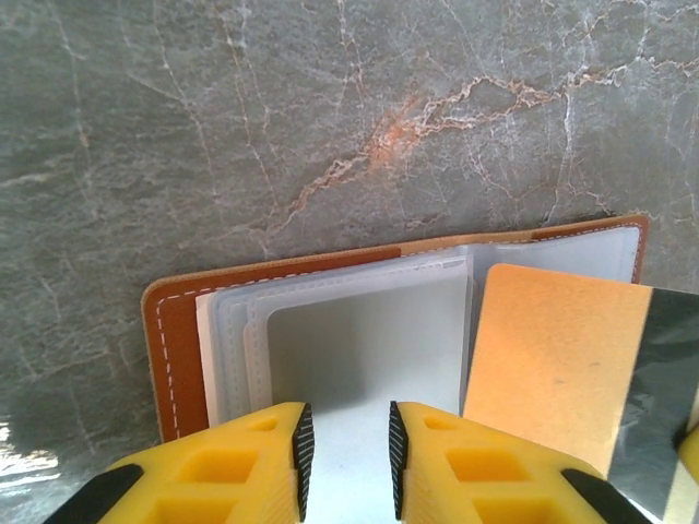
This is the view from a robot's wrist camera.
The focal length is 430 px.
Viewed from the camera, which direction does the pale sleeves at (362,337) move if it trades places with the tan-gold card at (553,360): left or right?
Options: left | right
right
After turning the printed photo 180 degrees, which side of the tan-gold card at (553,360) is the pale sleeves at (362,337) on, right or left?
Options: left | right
right
